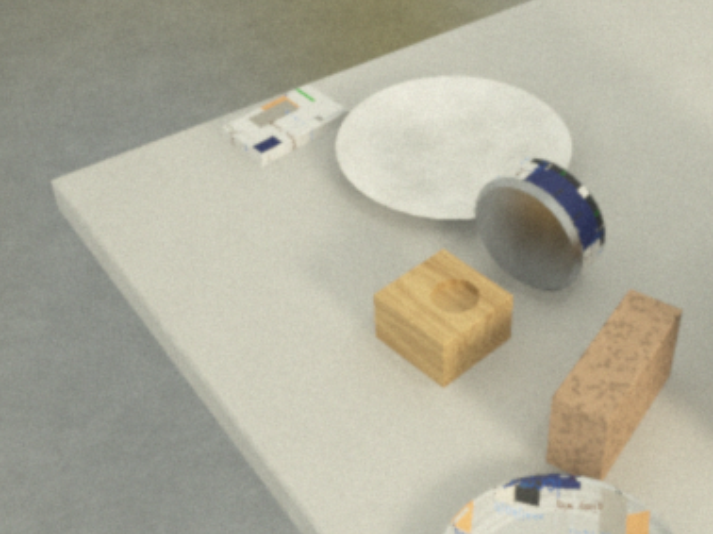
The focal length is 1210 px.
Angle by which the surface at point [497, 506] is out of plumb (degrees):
54
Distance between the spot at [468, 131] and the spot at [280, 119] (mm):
144
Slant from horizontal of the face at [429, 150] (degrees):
0
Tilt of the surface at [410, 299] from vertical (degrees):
90
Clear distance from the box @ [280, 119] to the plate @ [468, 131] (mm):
10
